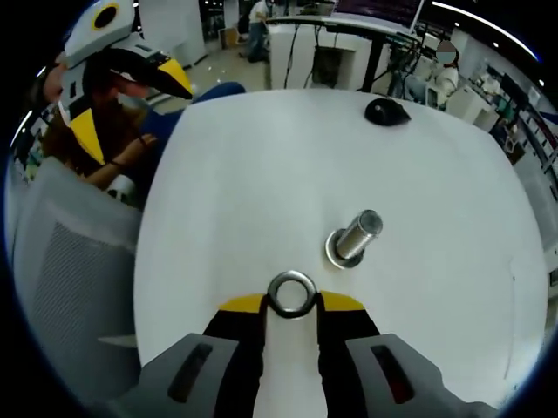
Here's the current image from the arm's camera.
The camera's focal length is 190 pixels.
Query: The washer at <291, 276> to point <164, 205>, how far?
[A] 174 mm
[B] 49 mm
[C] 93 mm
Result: A
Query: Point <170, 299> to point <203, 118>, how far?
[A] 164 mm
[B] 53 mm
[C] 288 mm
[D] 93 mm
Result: C
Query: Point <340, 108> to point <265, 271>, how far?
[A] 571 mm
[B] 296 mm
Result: B
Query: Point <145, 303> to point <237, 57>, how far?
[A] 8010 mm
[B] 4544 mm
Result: B
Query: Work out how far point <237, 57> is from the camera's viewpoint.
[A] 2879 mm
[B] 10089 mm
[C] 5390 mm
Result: A
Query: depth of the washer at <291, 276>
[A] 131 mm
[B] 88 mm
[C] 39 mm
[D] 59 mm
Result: A
